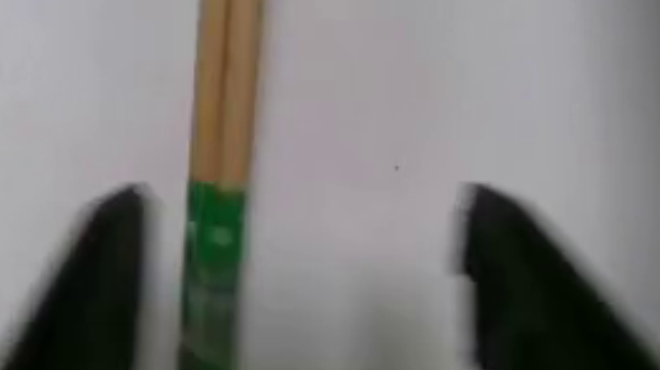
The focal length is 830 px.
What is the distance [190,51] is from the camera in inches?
8.07

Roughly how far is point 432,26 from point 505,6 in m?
0.02

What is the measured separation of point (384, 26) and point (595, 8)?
0.198 ft

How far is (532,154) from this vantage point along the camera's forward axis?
22.3 cm

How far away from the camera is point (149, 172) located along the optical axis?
0.649ft

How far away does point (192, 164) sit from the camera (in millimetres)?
199

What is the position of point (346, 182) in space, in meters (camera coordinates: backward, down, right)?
(-0.210, 0.000, 0.003)

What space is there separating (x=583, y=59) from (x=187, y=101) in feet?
0.35

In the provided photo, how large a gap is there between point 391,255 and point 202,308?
0.05 meters

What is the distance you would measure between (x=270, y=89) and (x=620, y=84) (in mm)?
96

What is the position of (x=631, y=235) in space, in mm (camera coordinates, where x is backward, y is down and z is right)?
(-226, 14, 79)

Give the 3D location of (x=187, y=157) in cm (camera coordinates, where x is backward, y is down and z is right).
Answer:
(-20.1, -0.7, -3.6)

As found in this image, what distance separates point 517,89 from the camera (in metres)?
0.22

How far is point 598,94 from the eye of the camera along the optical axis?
230mm

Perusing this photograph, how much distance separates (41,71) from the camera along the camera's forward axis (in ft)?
0.64

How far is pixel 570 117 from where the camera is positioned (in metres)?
0.23

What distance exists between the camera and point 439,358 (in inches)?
8.24
